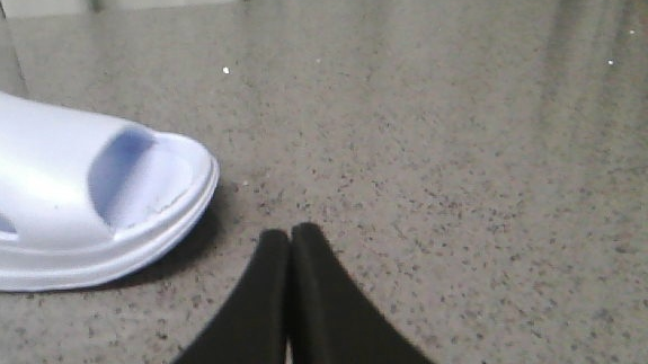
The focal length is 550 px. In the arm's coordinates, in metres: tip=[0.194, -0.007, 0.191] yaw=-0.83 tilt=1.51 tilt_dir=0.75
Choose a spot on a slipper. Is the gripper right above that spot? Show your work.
Slipper: at (38, 191)
Where the gripper would land: below the image
Gap right in the image ≈ -0.103 m
Gap up in the image ≈ 0.095 m
Image right, in the arm's axes = (cos(yaw), sin(yaw)) = (cos(-0.83), sin(-0.83)) = (0.675, -0.738)
Image up, in the arm's axes = (-sin(yaw), cos(yaw)) = (0.738, 0.675)
Move = gap right * image right + gap up * image up = -0.103 * (0.675, -0.738) + 0.095 * (0.738, 0.675) = (0.001, 0.140) m
New position = tip + move = (0.194, -0.007) + (0.001, 0.140) = (0.195, 0.133) m
Distance to move = sqrt(0.001^2 + 0.140^2) = 0.140 m
Lined up (within 0.02 m)? 0.140 >= 0.02, so no
